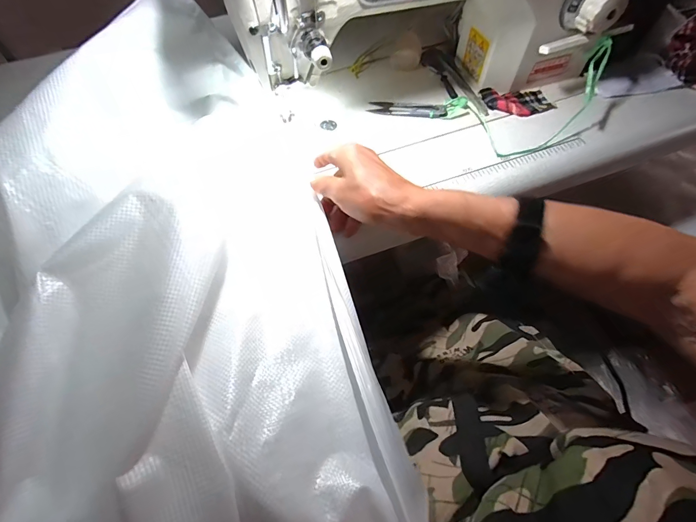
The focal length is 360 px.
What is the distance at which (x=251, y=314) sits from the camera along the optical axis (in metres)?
0.301

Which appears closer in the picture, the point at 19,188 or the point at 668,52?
the point at 19,188

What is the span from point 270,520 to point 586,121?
521mm

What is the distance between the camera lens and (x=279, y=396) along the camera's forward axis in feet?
0.876

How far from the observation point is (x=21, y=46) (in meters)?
1.556

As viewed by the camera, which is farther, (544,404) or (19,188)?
(544,404)

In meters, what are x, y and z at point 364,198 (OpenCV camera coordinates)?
(0.014, -0.053, 0.305)

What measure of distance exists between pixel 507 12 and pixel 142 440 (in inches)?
20.11

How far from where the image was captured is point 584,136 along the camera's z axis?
43.0 centimetres

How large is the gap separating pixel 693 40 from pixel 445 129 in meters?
0.311

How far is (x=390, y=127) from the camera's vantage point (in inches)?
18.10

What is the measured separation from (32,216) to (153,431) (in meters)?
0.185

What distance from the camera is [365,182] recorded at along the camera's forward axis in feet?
1.013

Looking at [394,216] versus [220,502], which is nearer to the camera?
[220,502]

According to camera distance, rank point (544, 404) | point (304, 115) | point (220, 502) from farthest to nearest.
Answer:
point (304, 115) → point (544, 404) → point (220, 502)

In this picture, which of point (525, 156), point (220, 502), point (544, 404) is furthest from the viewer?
point (525, 156)

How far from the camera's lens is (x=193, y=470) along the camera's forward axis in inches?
8.61

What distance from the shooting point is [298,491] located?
0.755ft

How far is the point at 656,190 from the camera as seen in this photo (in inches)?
23.37

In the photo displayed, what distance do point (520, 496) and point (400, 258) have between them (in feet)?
1.488

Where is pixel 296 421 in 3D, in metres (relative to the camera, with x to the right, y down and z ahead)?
(-0.037, 0.116, 0.259)

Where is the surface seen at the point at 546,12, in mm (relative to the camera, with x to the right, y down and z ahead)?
(219, -275, 397)

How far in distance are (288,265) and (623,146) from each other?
16.93 inches
